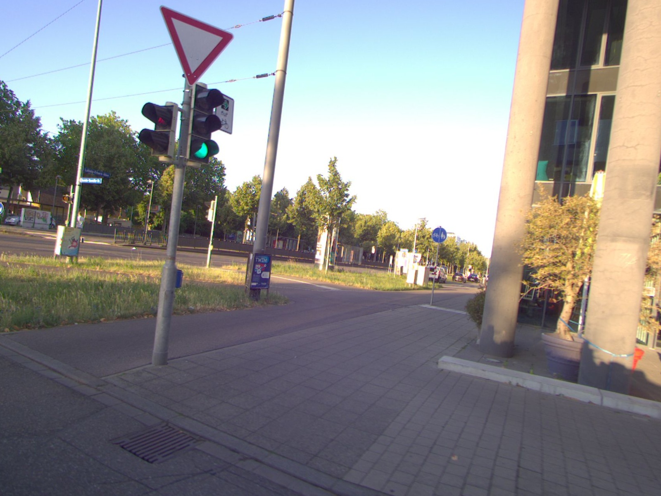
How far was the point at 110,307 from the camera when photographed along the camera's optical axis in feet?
23.5

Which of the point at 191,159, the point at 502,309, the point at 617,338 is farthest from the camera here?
the point at 502,309

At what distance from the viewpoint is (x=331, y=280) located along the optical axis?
20.8 meters

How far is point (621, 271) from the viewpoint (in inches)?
218

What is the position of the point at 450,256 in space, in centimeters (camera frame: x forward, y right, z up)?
(6229, 1817, -122)

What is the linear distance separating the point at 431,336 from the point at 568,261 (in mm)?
3323

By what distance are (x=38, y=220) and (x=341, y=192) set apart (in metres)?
26.8

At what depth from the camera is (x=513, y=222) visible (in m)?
7.54

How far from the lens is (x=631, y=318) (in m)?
5.47

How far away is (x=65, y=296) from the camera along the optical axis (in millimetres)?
7399

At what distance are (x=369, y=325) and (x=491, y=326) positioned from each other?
8.87 feet

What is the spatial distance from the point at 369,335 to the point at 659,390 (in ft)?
16.0

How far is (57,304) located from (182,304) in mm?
2171

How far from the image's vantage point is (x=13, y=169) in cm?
4074

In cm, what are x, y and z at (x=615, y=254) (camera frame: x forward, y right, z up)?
(561, 388, -9)

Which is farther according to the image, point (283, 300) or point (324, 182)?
point (324, 182)

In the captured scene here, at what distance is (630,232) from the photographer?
551 cm

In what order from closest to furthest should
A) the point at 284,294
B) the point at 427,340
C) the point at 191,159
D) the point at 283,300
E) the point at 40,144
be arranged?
the point at 191,159, the point at 427,340, the point at 283,300, the point at 284,294, the point at 40,144

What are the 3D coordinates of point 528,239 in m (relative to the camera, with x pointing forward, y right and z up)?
(6.61, 3.19, 0.13)

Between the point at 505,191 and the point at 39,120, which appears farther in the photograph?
the point at 39,120

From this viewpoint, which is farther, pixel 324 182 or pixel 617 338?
pixel 324 182

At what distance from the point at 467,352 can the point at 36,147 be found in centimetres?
4916

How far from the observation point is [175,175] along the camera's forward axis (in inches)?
183
